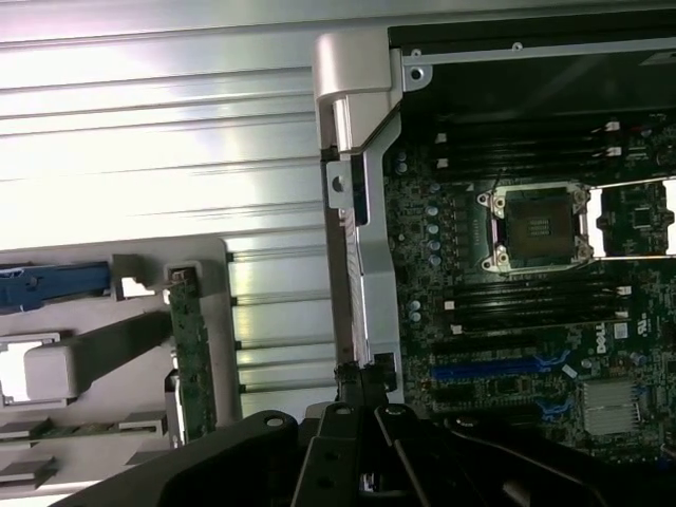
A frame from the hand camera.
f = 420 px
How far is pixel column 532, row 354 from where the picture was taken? 355 mm
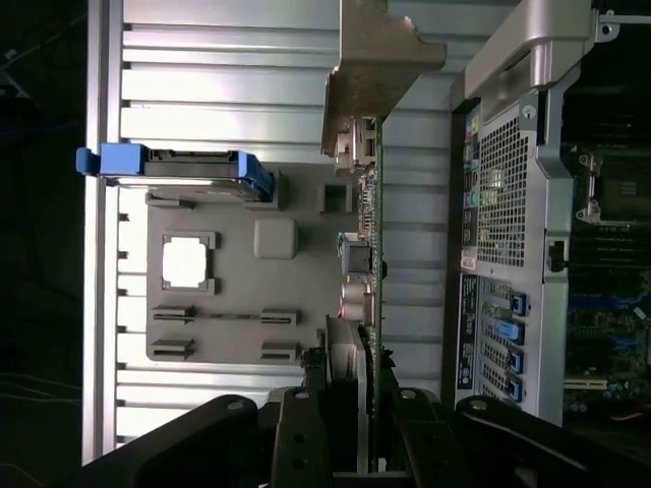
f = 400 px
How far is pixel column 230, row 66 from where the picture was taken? 419 mm
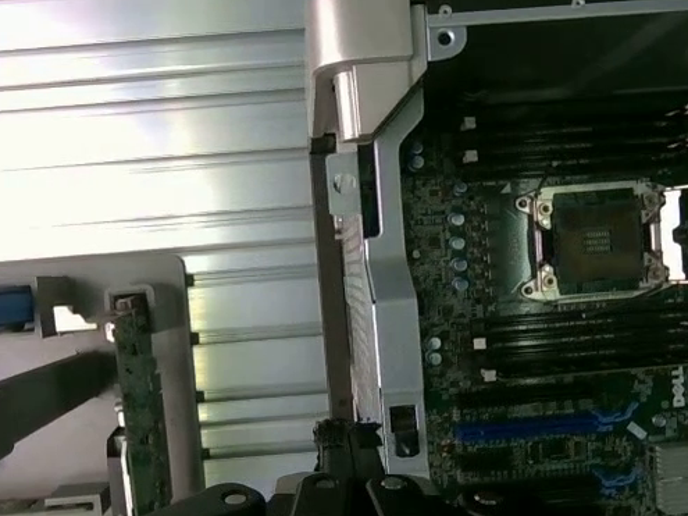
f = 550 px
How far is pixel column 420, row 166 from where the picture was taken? 350 mm
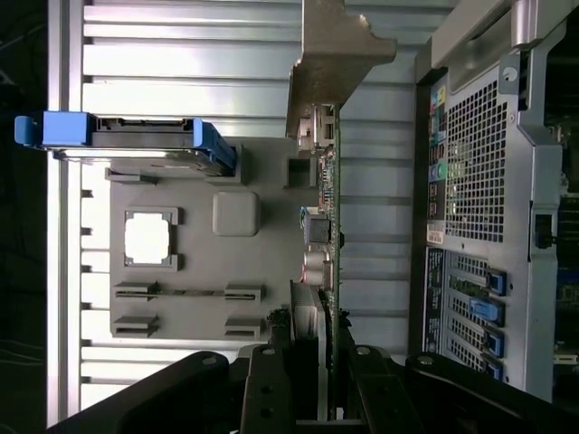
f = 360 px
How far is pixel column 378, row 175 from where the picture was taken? 370 mm
